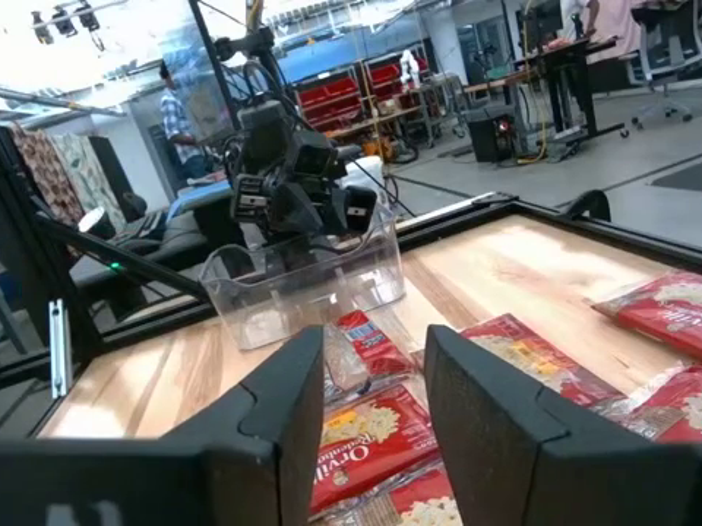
The camera's distance to the spot at pixel x=345, y=105 comes out to 433.4 cm.
The depth of the tub at x=306, y=284 is 53.0 cm.
When the spot at pixel x=323, y=300 and the spot at pixel x=516, y=494 are compared by camera distance, the farther is the spot at pixel x=323, y=300.
The tub at x=306, y=284 and the spot at pixel x=323, y=300 are 3.0 cm apart.
The spot at pixel x=603, y=176 is at a depth of 299.0 cm.
